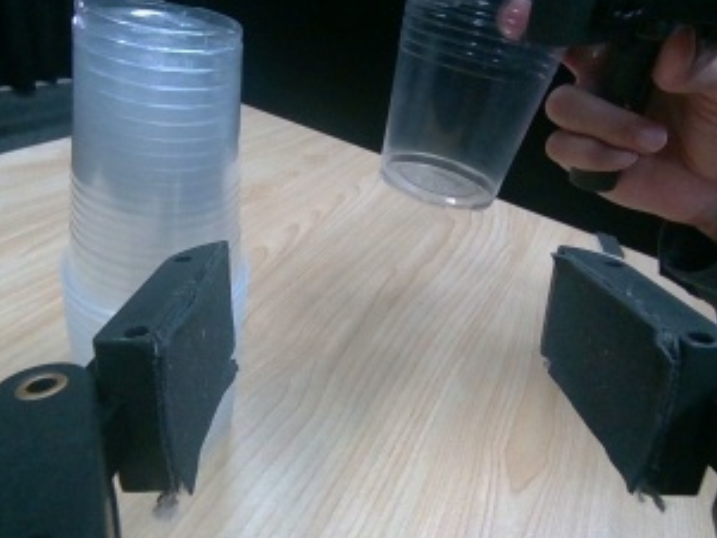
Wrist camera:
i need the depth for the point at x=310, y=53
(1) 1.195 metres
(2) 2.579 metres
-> (1) 1.195 metres
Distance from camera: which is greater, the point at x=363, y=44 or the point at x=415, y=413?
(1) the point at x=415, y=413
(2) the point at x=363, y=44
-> (2) the point at x=363, y=44
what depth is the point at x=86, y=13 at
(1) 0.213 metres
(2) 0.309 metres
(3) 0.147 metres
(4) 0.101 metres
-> (3) 0.147 metres
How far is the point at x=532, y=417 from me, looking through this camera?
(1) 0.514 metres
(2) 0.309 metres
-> (2) 0.309 metres
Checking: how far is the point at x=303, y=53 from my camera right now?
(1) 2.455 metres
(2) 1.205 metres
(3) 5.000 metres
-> (2) 1.205 metres
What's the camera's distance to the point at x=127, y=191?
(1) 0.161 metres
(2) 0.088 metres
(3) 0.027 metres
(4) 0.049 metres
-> (1) 0.161 metres
